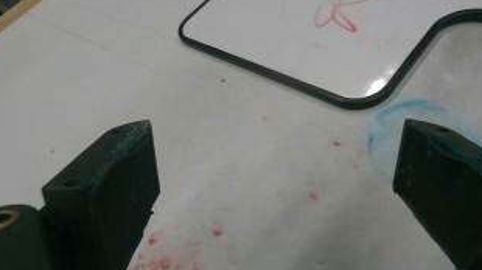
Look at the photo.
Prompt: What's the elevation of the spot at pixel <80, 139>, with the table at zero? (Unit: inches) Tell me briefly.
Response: It's 0.0 inches up.

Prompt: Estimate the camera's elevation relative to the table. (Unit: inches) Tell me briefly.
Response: The camera is at 5.3 inches.

